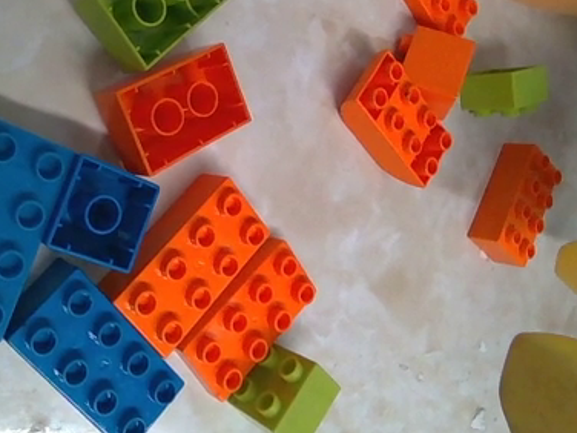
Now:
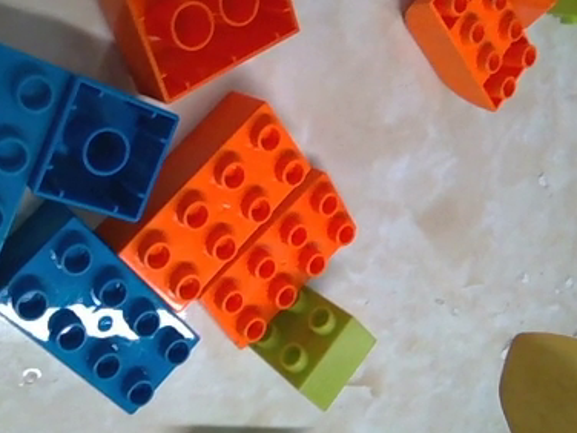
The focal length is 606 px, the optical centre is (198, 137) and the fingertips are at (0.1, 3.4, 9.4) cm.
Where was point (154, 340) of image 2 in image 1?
[144, 380]
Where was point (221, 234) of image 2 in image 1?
[198, 286]
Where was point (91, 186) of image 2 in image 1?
[91, 243]
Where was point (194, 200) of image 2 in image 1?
[174, 256]
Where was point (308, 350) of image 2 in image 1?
[280, 396]
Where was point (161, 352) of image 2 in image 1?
[151, 392]
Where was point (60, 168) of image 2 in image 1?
[67, 228]
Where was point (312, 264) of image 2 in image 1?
[279, 321]
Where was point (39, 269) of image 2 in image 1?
[49, 312]
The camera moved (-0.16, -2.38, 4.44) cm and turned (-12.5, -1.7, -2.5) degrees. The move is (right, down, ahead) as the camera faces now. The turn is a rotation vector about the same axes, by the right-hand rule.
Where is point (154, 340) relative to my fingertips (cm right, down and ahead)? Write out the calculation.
Match in image 1: (144, 380)
Lens distortion: small
With the camera's turn undone = (144, 380) rotated by (12.5, 1.7, 2.5) degrees = (158, 234)
Shift in y = 234 − 340 = -106 px
Pixels from centre = 234 − 137 = 97 px
Depth = (focal length × move down − pixels from centre × move ahead) ÷ shift = (606 × (-2.38) − 97 × 4.44) ÷ (-106) = (-1442.28 − 430.68) ÷ (-106) = -1872.96 ÷ (-106) = 17.7 cm
Right of the camera = (x − centre x) × depth ÷ focal length = (154 − 198) × 17.7 ÷ 606 = -1.3 cm
Down from the camera = (y − centre y) × depth ÷ focal length = (340 − 137) × 17.7 ÷ 606 = 5.9 cm
From the fingertips = (right, down, depth) − fingertips = (-1.3, 5.9, 17.7) − (0.1, 3.4, 9.4) = (-1.4, 2.5, 8.3) cm
If I closed now, would that point be between the fingertips? no
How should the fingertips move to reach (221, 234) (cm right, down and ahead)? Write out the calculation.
Match in image 1: (198, 286)
Lens distortion: small
With the camera's turn undone = (198, 286) rotated by (12.5, 1.7, 2.5) degrees = (212, 151)
Shift in y = 151 − 234 = -83 px
Pixels from centre = 151 − 137 = 14 px
Depth = (focal length × move down − pixels from centre × move ahead) ÷ shift = (606 × (-2.38) − 14 × 4.44) ÷ (-83) = (-1442.28 − 62.16) ÷ (-83) = -1504.44 ÷ (-83) = 18.1 cm
Right of the camera = (x − centre x) × depth ÷ focal length = (221 − 198) × 18.1 ÷ 606 = 0.7 cm
Down from the camera = (y − centre y) × depth ÷ focal length = (234 − 137) × 18.1 ÷ 606 = 2.9 cm
From the fingertips = (right, down, depth) − fingertips = (0.7, 2.9, 18.1) − (0.1, 3.4, 9.4) = (0.6, -0.5, 8.7) cm
If I closed now, would that point be between the fingertips? no
